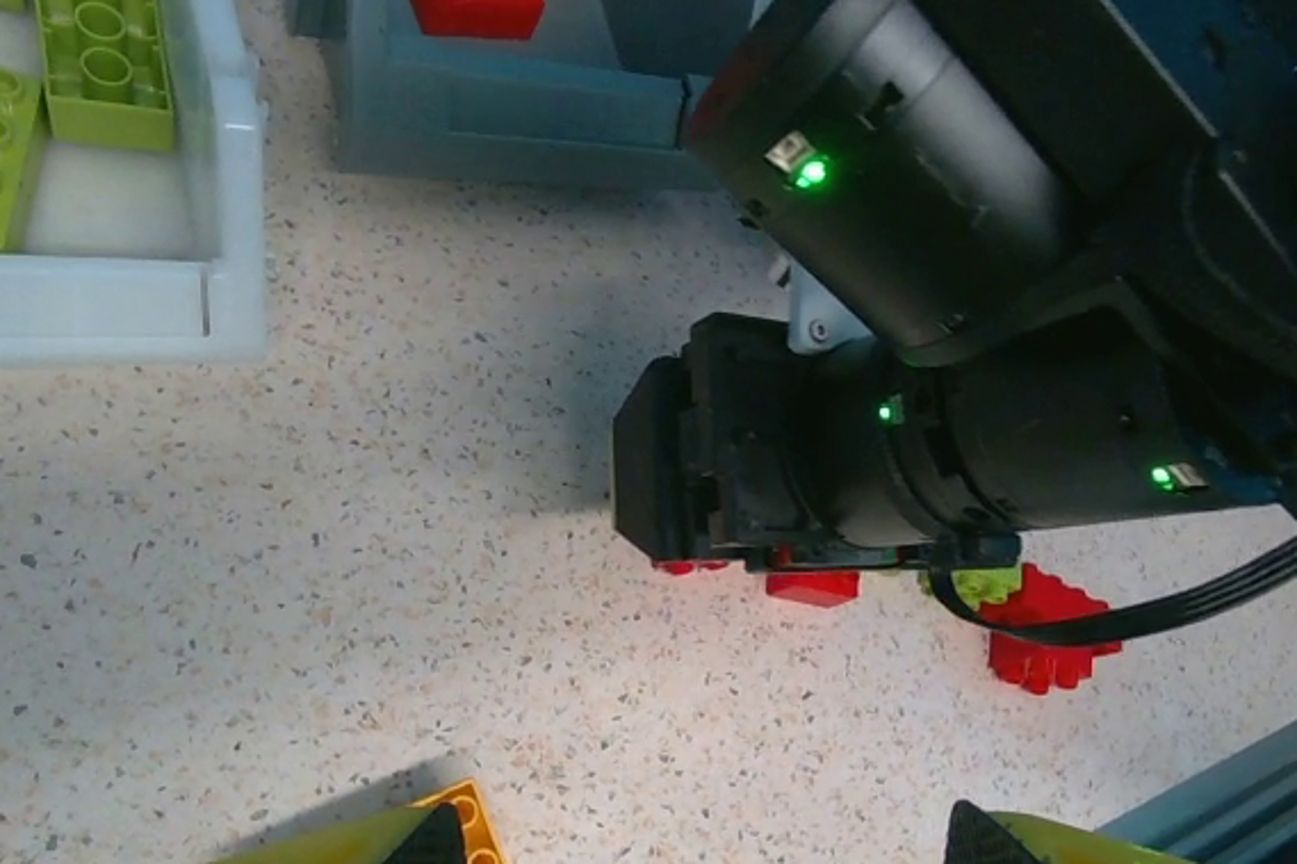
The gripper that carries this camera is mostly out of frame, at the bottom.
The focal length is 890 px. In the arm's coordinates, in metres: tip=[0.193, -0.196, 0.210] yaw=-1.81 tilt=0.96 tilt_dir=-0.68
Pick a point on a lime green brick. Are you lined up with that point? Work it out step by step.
Lime green brick: at (110, 96)
Spot straight below the gripper: (350, 858)
Error right in the image ~ -0.103 m
Error up in the image ~ 0.214 m
Image right, in the arm's axes = (cos(yaw), sin(yaw)) = (cos(-1.81), sin(-1.81)) = (-0.237, -0.972)
Image up, in the arm's axes = (-sin(yaw), cos(yaw)) = (0.972, -0.237)
Move = error right * image right + error up * image up = -0.103 * (-0.237, -0.972) + 0.214 * (0.972, -0.237) = (0.232, 0.049) m
Target = tip + move = (0.193, -0.196) + (0.232, 0.049) = (0.425, -0.147) m
Length of the move = sqrt(0.232**2 + 0.049**2) = 0.237 m
Lined up (within 0.02 m)? 0.237 >= 0.02, so no
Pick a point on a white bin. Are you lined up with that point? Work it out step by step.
White bin: at (140, 270)
Spot straight below the gripper: (350, 858)
Error right in the image ~ -0.080 m
Error up in the image ~ 0.144 m
Image right, in the arm's axes = (cos(yaw), sin(yaw)) = (cos(-1.81), sin(-1.81)) = (-0.237, -0.972)
Image up, in the arm's axes = (-sin(yaw), cos(yaw)) = (0.972, -0.237)
Move = error right * image right + error up * image up = -0.080 * (-0.237, -0.972) + 0.144 * (0.972, -0.237) = (0.159, 0.044) m
Target = tip + move = (0.193, -0.196) + (0.159, 0.044) = (0.352, -0.152) m
Length of the move = sqrt(0.159**2 + 0.044**2) = 0.165 m
Lined up (within 0.02 m)? 0.165 >= 0.02, so no
